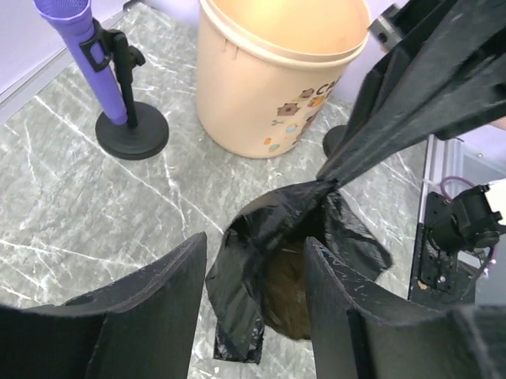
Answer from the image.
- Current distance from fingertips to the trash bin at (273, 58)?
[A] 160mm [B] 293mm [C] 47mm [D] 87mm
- B
